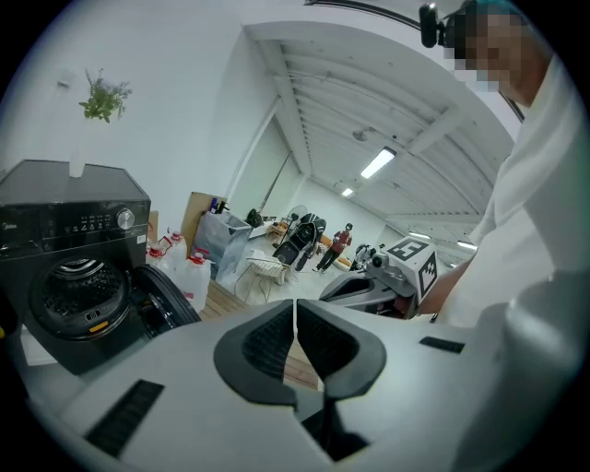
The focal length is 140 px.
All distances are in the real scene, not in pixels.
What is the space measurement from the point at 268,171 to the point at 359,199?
3461 millimetres

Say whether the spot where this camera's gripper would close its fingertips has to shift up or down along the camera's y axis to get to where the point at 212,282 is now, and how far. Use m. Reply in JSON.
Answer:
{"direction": "down", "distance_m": 0.525}

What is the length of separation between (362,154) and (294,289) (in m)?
2.935

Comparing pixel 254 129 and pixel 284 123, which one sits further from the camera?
pixel 284 123

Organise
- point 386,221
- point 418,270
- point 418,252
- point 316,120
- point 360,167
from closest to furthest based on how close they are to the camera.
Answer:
point 418,270, point 418,252, point 316,120, point 360,167, point 386,221

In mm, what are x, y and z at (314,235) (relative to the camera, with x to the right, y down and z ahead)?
(280, 15, 1997)

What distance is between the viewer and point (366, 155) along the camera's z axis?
92.29 inches

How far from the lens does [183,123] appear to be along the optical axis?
0.761 metres

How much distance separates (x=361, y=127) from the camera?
5.585 feet

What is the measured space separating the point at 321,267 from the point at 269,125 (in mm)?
3460

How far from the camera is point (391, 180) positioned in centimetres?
264.8

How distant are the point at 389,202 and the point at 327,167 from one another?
2.213 metres

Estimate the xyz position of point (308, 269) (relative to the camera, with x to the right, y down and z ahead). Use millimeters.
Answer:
(340, 931, 3597)

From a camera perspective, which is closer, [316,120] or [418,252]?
[418,252]

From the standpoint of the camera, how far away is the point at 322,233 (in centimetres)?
220.5

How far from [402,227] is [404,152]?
404.3 centimetres

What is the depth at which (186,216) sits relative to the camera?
130.1 centimetres

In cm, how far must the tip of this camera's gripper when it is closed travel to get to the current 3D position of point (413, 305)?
16.5

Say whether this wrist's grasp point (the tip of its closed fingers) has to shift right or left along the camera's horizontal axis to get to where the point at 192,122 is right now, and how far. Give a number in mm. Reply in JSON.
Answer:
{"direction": "left", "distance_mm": 877}

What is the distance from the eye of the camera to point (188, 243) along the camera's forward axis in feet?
4.860

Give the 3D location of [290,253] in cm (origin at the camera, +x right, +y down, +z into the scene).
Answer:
(-6.7, 27.0, 200.0)

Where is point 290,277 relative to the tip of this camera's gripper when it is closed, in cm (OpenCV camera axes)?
(-9.8, 79.9, 254.0)

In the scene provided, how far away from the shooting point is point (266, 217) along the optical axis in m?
4.265

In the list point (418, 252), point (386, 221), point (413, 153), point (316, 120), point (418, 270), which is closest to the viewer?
point (418, 270)

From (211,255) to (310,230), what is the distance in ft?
4.438

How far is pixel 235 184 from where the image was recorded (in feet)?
6.072

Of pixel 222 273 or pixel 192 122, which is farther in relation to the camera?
pixel 222 273
